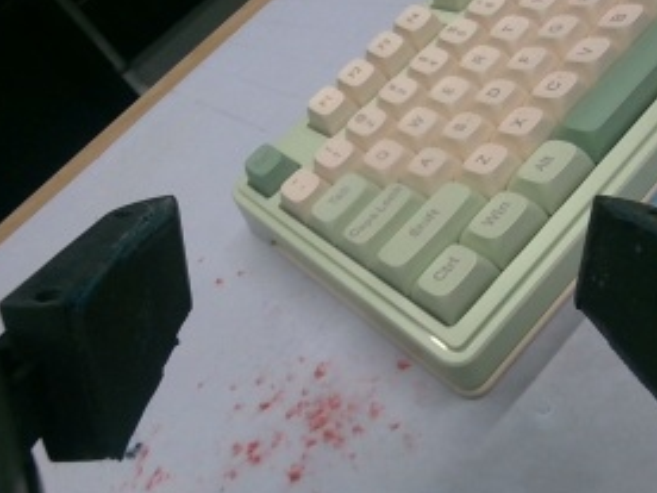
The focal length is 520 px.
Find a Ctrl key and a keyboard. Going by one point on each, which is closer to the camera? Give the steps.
Ctrl key: at (460, 275), depth ≈ 14.9 cm
Keyboard: at (527, 98), depth ≈ 18.5 cm
Comparison: 14.9 < 18.5
Closer to the camera: Ctrl key
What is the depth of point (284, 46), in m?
0.369
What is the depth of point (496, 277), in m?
0.153
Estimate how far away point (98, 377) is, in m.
0.070
